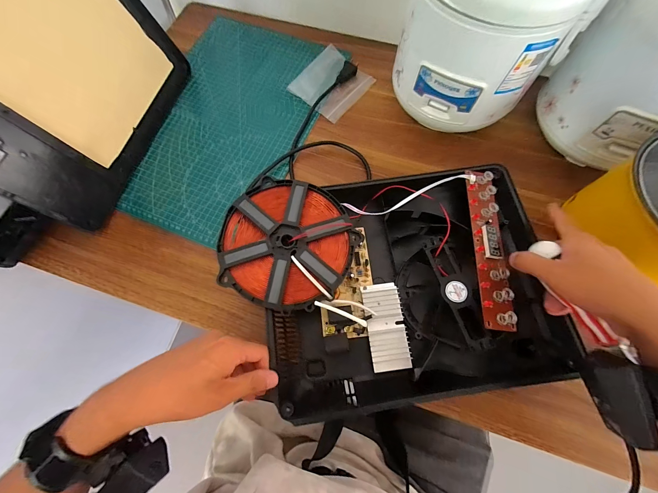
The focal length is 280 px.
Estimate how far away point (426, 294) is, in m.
0.311
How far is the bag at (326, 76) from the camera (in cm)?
50.1
